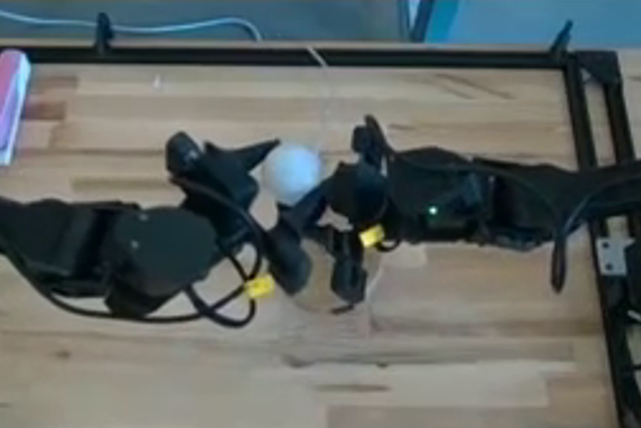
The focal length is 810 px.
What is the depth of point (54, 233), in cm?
67.8
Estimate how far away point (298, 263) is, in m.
0.70
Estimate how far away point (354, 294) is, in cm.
81.5
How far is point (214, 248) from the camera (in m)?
0.72
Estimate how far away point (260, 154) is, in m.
0.79
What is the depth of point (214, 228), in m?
0.70
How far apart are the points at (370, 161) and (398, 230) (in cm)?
8.9
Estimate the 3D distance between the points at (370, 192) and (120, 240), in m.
0.27
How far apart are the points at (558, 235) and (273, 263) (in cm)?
27.8
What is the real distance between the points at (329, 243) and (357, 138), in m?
0.12
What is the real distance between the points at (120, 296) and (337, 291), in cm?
22.4
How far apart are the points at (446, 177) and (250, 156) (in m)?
0.19
